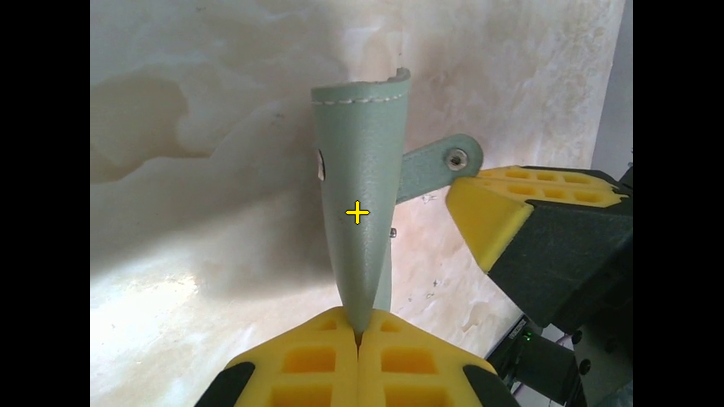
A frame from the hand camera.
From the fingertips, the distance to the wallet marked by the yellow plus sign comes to 0.038m.
